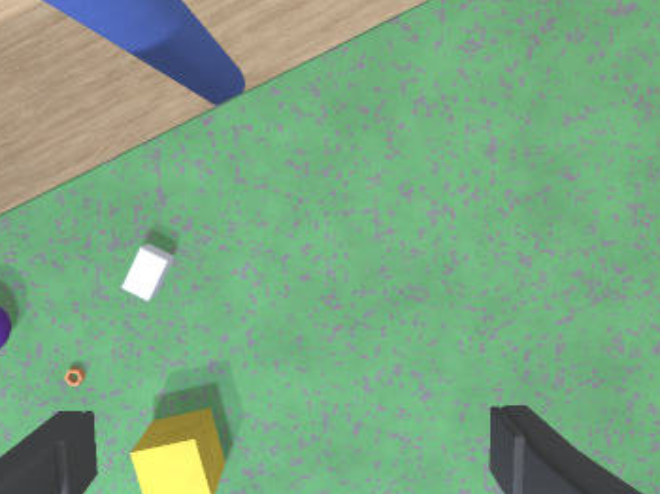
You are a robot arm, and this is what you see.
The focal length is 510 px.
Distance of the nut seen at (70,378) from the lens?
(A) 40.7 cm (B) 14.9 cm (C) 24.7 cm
A
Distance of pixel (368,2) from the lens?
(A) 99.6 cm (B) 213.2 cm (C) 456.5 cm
A
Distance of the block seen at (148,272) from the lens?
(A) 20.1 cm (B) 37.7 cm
B
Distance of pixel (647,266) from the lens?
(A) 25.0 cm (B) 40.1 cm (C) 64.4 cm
B
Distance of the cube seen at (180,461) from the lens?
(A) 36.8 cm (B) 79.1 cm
A
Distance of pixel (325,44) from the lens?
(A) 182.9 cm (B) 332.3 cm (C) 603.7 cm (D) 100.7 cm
D
